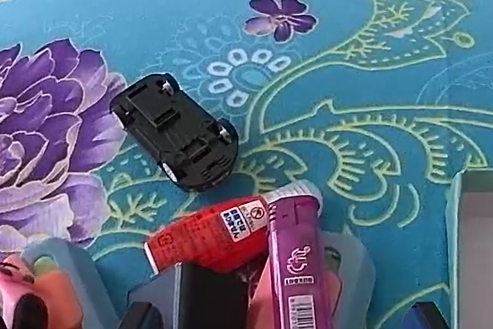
(1) More than 1.5 centimeters wide: is that true of the black toy car at pixel [194, 146]? Write 1 for yes and 0 for no.
Solution: 1
